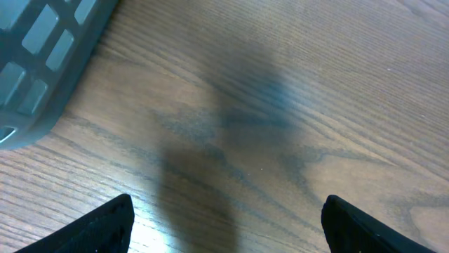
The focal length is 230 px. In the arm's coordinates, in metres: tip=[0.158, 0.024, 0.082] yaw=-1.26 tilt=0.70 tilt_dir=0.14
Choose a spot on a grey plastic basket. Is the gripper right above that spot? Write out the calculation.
Grey plastic basket: pixel (50, 28)
Spot straight below the gripper: (207, 194)
Offset right in the image ≈ -0.099 m
Offset up in the image ≈ 0.095 m
Image right, in the arm's axes = (cos(yaw), sin(yaw)) = (cos(-1.26), sin(-1.26)) = (0.306, -0.952)
Image up, in the arm's axes = (-sin(yaw), cos(yaw)) = (0.952, 0.306)
Move = offset right × image right + offset up × image up = -0.099 × (0.306, -0.952) + 0.095 × (0.952, 0.306) = (0.060, 0.123) m
Target = tip + move = (0.158, 0.024) + (0.060, 0.123) = (0.218, 0.147) m
Distance to move = √(0.060² + 0.123²) = 0.137 m
Lined up (within 0.02 m)? 0.137 ≥ 0.02, so no
